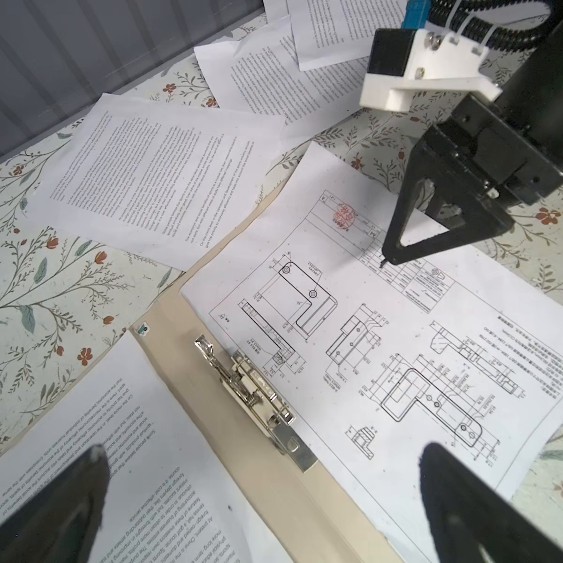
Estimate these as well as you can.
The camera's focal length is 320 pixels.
- Looking down from my wrist, is the drawing sheet at pixel 411,354 off to my left?
= No.
- Can you see if the metal clip is left of the fingertips?
= Yes.
- Lateral shift needed to align the end effector with the round red stamp? Answer in m. Round it. Number only. Use signs: + is left.
= -0.09
- How far is it, along the gripper's heading, from the fingertips to the round red stamp? Answer in m. Round it. Number only.
= 0.26
